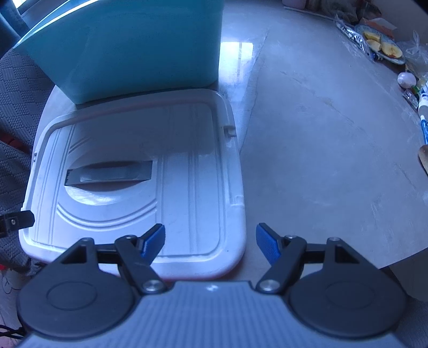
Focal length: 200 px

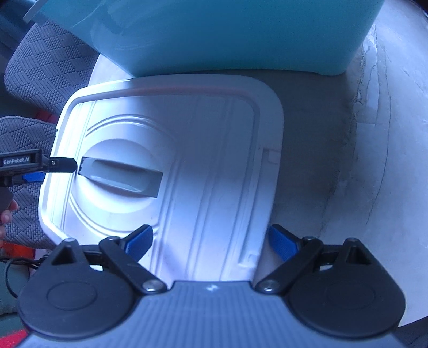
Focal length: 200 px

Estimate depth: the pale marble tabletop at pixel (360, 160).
5.6 inches
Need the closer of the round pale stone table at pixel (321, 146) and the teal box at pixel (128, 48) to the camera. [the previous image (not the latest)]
the teal box
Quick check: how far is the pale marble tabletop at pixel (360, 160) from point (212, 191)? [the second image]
5.3 inches
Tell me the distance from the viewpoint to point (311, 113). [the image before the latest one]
10.5 inches
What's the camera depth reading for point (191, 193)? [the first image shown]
8.3 inches
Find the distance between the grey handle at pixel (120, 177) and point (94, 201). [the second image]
1.8 inches
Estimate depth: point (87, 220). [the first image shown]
7.9 inches
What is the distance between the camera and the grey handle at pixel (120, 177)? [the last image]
7.0 inches
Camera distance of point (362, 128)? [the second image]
5.8 inches
